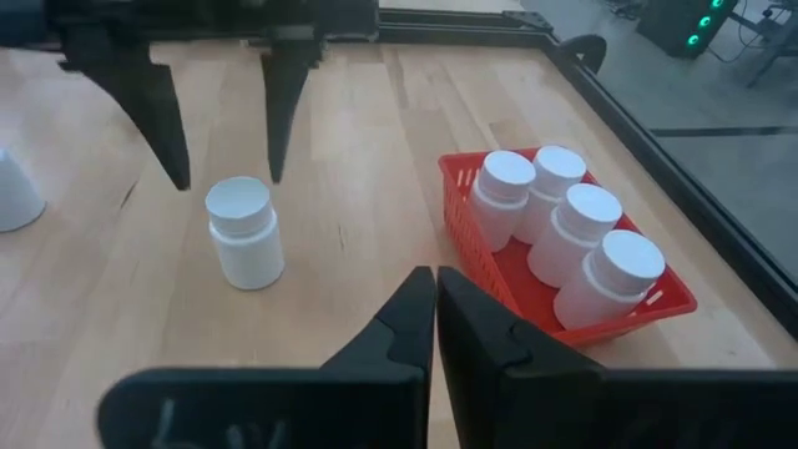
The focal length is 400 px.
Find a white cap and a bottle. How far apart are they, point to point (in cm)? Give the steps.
White cap: pixel (240, 198), depth ≈ 23.3 cm
Bottle: pixel (245, 230), depth ≈ 23.3 cm
Difference in the image plane ≈ 1.8 cm
Depth difference = 23.3 − 23.3 = 0.0 cm
Straight-line distance = √(difference in the image plane² + depth difference²) = √(1.8² + 0.0²) = 1.8 cm
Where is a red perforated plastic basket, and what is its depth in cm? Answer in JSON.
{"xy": [496, 270], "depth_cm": 23.9}
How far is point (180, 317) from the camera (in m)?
0.253
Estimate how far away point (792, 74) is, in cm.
285.5
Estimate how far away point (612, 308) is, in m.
0.242
